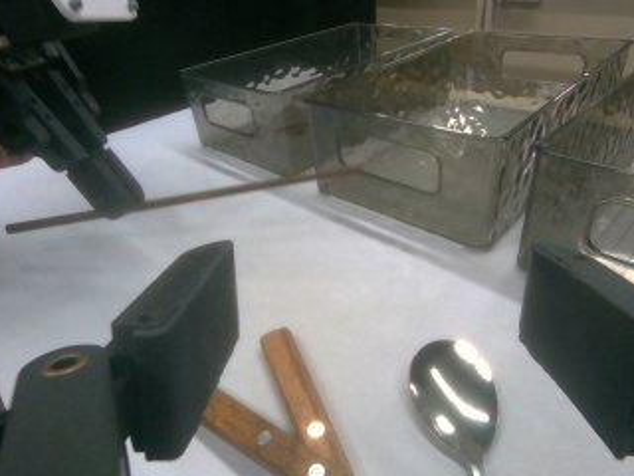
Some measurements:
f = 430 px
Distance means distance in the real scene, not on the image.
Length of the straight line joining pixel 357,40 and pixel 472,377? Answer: Straight line: 50.7 cm.
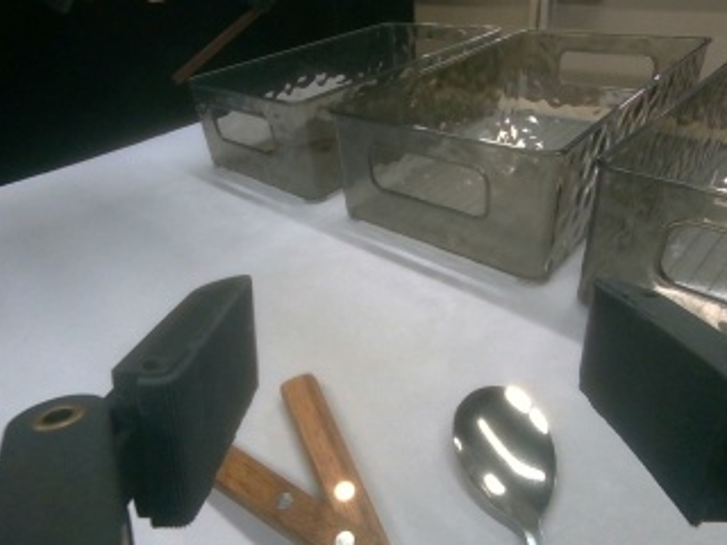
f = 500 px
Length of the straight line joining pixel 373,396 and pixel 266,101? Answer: Straight line: 23.3 cm.
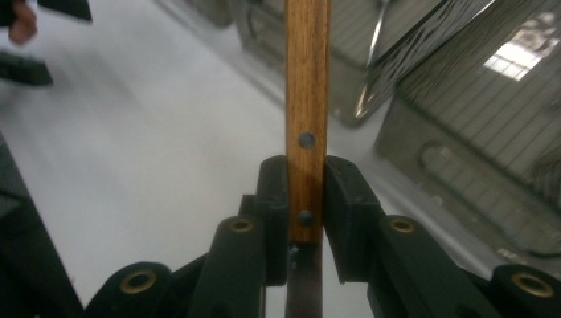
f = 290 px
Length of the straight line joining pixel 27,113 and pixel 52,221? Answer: Straight line: 13.0 cm.
